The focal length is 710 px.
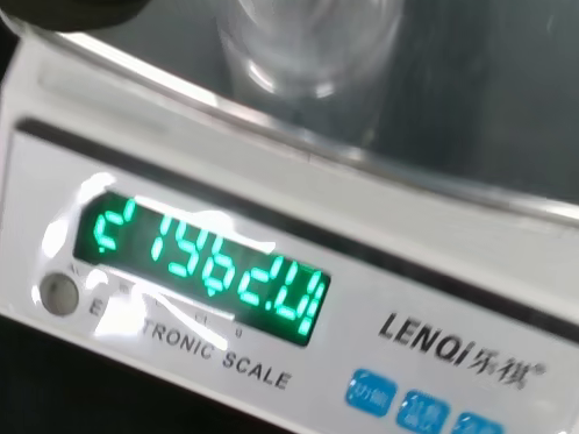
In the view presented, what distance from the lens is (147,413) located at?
239mm

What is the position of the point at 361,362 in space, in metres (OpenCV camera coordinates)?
(0.020, 0.042, 0.203)

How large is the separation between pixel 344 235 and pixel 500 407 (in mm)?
65

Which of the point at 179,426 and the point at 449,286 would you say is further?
the point at 179,426

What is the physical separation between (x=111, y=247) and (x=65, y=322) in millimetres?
31

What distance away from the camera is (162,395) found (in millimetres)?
239

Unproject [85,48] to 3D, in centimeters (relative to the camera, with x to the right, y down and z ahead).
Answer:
(-5.5, -4.5, 19.2)

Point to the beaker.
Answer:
(309, 22)

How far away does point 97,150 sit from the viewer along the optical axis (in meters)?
0.198

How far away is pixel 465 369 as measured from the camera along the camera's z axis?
19.7 centimetres

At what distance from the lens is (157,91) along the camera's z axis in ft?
0.626

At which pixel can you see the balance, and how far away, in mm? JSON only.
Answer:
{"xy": [263, 342], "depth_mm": 208}

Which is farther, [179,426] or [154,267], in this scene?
[179,426]

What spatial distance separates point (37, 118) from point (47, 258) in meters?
0.043

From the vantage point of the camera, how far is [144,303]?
0.695 feet

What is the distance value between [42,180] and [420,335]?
0.116 m

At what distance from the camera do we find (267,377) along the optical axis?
21.1 cm

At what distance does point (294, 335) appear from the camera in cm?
20.5

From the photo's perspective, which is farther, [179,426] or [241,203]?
[179,426]
